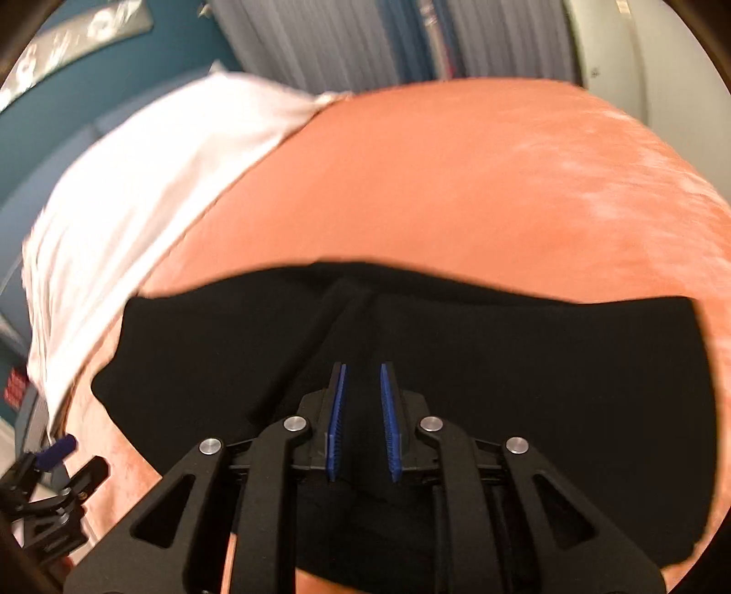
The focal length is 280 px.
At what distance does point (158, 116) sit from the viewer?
555 millimetres

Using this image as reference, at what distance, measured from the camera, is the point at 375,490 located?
0.12 meters

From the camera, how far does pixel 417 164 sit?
388mm

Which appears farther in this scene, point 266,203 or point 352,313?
point 266,203

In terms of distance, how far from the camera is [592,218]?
214mm

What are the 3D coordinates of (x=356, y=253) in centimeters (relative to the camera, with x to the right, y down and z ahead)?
(-0.8, -4.5, 28.6)

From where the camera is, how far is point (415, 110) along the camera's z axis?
0.64 meters

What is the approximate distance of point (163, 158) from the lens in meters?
0.53

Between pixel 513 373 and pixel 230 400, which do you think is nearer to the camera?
pixel 513 373

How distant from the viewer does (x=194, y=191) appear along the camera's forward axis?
589mm

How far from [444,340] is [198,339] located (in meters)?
0.23

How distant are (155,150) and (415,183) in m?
0.70

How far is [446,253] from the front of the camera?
246mm

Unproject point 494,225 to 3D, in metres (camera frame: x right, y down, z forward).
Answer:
(0.129, -0.072, 0.251)

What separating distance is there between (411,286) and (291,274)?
0.12m

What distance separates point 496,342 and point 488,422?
0.176 ft

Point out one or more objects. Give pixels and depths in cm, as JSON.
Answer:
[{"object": "pants", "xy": [502, 389], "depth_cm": 14.2}]

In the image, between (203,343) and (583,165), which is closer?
(203,343)
